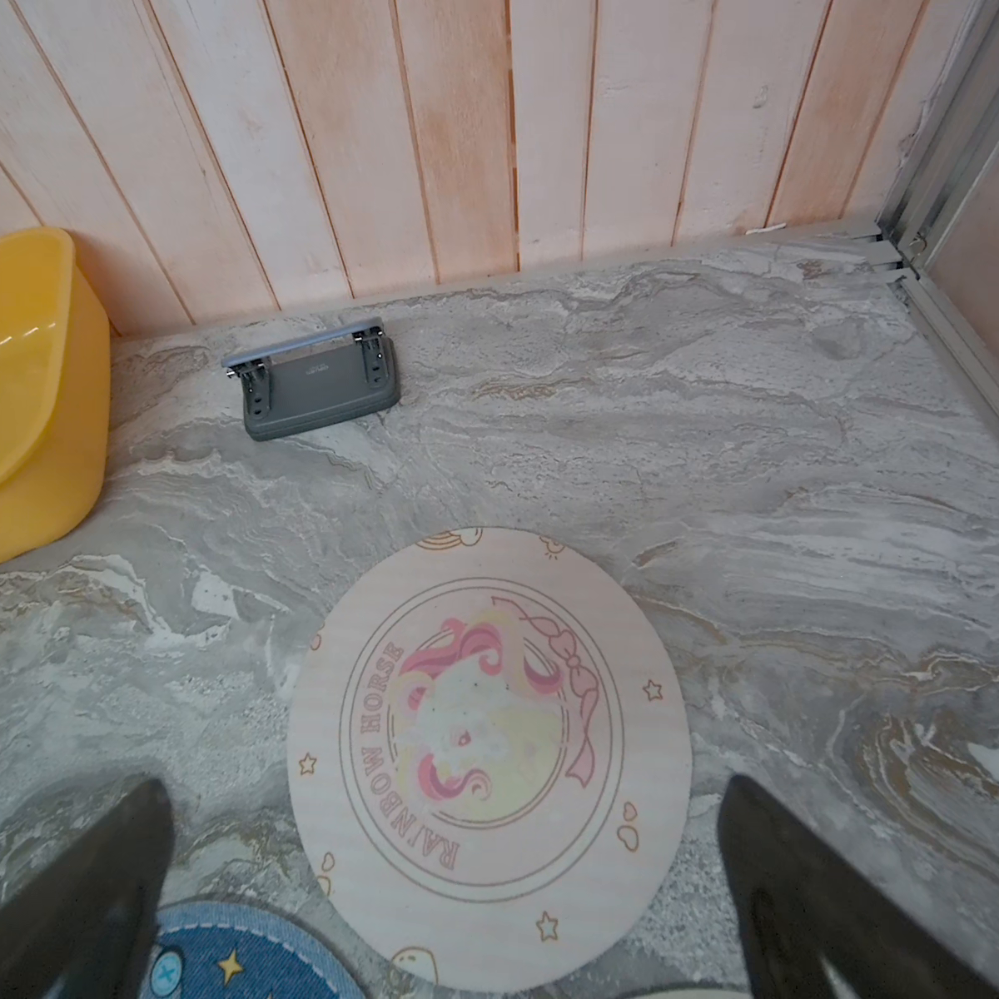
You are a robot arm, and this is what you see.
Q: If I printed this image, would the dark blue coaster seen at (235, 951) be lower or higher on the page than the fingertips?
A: lower
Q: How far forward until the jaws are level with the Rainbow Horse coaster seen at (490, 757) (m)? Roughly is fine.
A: 0.11 meters
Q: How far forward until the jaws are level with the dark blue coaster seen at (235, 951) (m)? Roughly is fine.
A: 0.06 meters
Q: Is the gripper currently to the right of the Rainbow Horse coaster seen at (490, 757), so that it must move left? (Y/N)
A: N
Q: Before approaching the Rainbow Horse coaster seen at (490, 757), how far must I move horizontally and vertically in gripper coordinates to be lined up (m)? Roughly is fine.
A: right by 0.01 meters, then down by 0.12 meters
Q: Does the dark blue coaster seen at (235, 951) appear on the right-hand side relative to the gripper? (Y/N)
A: N
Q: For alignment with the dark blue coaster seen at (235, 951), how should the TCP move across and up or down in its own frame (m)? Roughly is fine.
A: left by 0.09 meters, then down by 0.17 meters
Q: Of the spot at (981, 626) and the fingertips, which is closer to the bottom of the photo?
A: the fingertips
